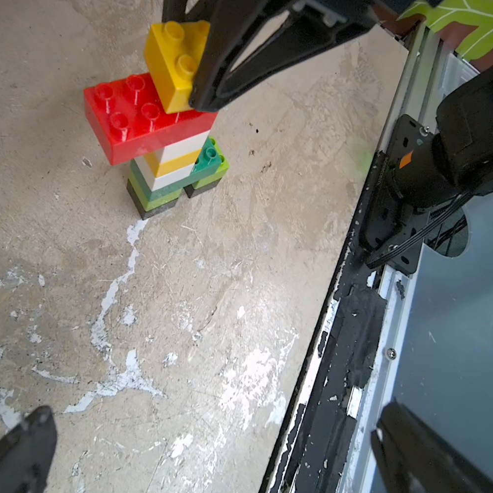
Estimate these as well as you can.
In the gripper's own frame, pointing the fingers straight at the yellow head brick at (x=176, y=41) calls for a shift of 2.1cm to the left and 9.3cm up.
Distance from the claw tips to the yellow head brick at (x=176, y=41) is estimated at 14.4cm.
